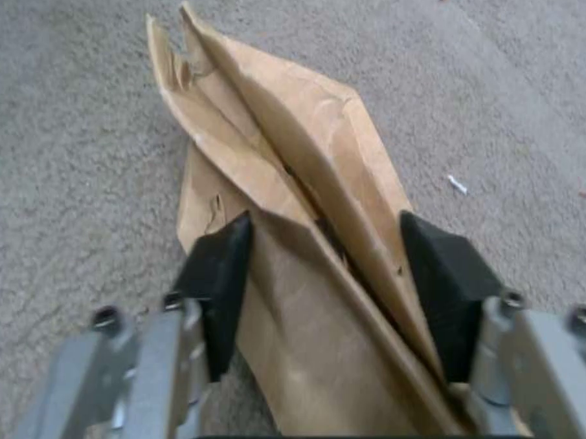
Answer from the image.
**Which has the larger distance to the camera, the spot at (562, 363) or the spot at (461, 259)?**
The spot at (461, 259).

**If I'm looking through this camera, how far away is the spot at (570, 220)? A rough figure will do.**
About 20 cm.

**How far into the scene is the spot at (397, 92), counting from the camera? A rough figure will do.**
About 21 cm.

**Estimate the distance from the camera to the spot at (558, 366). A rough figure will do.**
About 6 cm.

**Distance of the spot at (14, 401) from the lens? A rough figure will do.**
About 10 cm.

**Estimate the distance that separates the spot at (558, 366) and the spot at (461, 259). A rough figure will do.**
About 4 cm.

